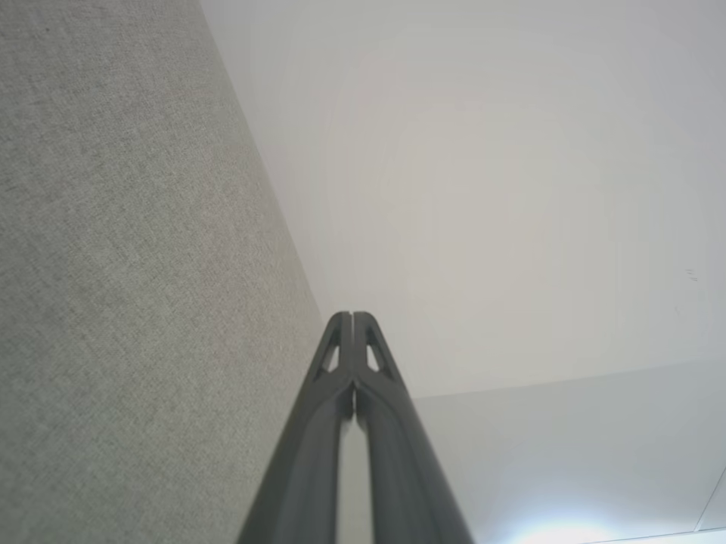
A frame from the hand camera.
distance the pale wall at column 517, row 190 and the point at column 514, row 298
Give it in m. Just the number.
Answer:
0.191
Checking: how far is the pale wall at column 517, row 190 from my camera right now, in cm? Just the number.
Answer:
53.1
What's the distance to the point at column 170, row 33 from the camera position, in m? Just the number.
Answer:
0.263
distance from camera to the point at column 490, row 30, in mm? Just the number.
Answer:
437
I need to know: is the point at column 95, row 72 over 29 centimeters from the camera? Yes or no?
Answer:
no
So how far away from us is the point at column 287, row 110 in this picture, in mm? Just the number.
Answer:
522
